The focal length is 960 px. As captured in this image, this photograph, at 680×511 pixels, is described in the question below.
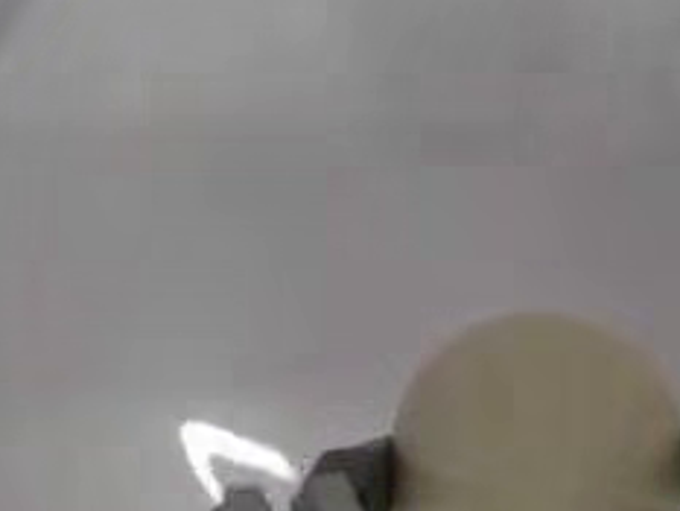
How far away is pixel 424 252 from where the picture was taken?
32.9cm

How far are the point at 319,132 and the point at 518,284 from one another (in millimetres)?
84

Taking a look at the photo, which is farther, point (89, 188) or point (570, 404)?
point (89, 188)

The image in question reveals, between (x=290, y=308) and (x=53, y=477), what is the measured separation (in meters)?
0.091

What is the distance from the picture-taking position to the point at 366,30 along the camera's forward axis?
0.327 metres

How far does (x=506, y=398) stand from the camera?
23.0 centimetres

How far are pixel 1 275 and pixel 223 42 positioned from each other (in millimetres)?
102

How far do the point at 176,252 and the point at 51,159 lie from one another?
0.158 ft

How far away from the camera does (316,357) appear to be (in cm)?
33.2

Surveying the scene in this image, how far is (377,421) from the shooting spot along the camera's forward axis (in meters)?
0.329

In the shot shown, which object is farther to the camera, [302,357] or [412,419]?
[302,357]

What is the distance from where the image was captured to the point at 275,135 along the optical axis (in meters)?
0.332

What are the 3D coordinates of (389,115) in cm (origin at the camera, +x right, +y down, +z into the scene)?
(1.8, -4.7, 32.9)

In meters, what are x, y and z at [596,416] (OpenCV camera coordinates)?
(0.062, 0.039, 0.225)

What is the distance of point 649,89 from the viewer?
1.037 feet

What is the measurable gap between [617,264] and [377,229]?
0.083m

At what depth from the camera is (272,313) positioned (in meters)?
0.334

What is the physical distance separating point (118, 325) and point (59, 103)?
0.073 m

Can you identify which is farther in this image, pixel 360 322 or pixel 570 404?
pixel 360 322

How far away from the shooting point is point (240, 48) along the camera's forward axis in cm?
32.9

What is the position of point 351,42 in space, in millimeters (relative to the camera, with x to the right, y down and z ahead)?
(5, -71, 328)
